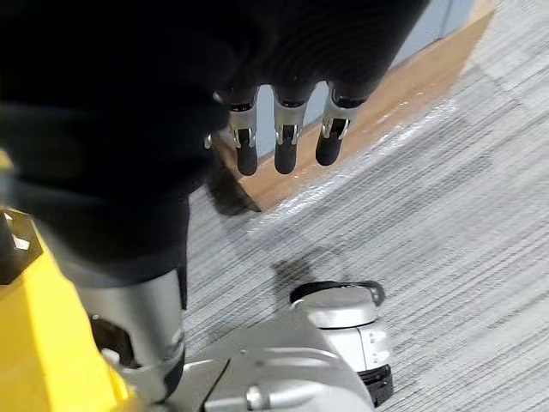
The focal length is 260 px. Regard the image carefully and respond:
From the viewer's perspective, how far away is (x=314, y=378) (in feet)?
0.542

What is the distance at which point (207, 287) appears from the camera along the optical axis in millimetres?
587

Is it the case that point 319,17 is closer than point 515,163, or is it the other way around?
point 319,17

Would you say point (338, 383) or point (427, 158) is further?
point (427, 158)

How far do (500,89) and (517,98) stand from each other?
37 millimetres

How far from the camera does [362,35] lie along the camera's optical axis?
0.061 meters

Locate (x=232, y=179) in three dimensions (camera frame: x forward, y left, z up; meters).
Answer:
(0.643, 0.085, 0.085)

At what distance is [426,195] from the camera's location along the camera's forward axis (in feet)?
1.748

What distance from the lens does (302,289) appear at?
536 millimetres

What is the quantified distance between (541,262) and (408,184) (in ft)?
0.905

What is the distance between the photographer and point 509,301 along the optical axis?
482 millimetres

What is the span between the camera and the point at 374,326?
30.7 centimetres

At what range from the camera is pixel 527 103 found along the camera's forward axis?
0.523m

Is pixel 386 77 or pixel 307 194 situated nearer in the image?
pixel 386 77

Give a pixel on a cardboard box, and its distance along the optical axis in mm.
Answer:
(411, 87), 517 mm

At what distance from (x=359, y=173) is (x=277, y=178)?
19.6cm

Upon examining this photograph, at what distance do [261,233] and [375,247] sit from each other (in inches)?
9.52

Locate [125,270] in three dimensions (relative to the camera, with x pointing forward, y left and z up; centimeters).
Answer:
(5.6, 3.0, -1.2)
